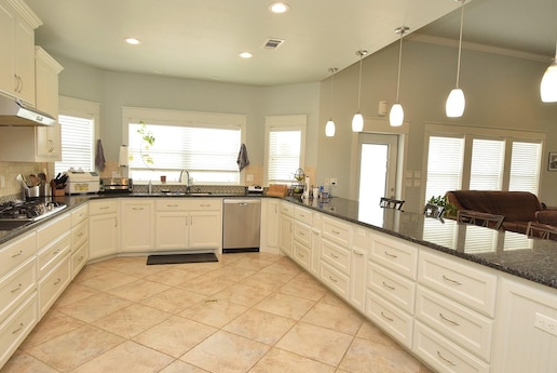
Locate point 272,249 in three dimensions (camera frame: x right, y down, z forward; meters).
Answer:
(-0.10, 0.96, 4.96)

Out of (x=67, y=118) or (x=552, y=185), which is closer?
(x=67, y=118)

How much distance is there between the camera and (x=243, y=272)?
4.03m

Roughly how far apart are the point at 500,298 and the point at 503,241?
680 mm

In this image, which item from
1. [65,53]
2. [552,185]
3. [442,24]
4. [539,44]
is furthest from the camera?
[552,185]

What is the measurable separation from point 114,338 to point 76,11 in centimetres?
279

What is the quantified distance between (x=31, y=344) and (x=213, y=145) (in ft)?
11.7

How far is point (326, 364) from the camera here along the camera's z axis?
2.27 metres

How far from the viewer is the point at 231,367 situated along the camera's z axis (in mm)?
2177

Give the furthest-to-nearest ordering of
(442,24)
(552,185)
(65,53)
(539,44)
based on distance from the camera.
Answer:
(552,185), (539,44), (442,24), (65,53)

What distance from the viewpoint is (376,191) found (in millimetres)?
5382

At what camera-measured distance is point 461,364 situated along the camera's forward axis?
196 cm

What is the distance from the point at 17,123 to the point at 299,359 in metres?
3.22

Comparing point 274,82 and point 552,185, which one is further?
point 552,185

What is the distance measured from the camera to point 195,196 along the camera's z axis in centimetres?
463

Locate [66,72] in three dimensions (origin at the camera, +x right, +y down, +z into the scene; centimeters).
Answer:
(-282, -150, 412)

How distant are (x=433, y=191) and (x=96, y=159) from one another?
5466 mm

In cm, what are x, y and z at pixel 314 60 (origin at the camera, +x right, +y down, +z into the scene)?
(44, -155, 396)

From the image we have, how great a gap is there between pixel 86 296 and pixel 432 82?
5.83 m

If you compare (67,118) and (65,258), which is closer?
(65,258)

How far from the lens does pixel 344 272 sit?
314 cm

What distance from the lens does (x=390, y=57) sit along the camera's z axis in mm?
5216

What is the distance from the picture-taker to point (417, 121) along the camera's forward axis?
5.47 metres
